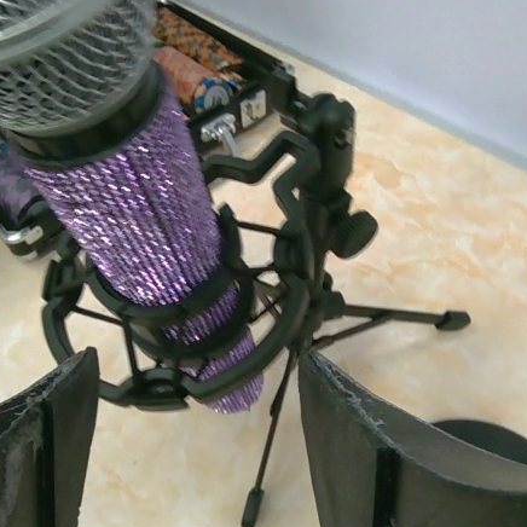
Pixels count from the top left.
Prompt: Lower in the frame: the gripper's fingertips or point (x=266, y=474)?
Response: Point (x=266, y=474) is lower in the frame.

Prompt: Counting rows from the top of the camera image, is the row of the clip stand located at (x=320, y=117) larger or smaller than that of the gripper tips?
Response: The row number is smaller for the clip stand located at (x=320, y=117).

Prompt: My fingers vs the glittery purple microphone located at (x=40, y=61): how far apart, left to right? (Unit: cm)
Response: Maybe 2.5cm left.

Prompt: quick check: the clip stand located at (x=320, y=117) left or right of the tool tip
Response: Right for the clip stand located at (x=320, y=117).

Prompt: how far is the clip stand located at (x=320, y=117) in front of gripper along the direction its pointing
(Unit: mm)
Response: 90mm or so.

